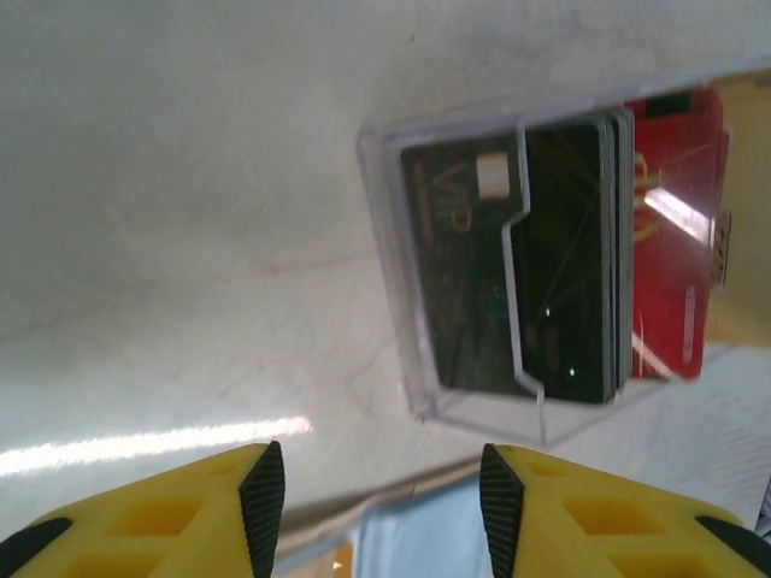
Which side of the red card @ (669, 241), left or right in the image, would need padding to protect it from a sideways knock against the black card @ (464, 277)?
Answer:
Left
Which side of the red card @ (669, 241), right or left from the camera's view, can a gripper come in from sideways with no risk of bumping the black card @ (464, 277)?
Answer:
Right
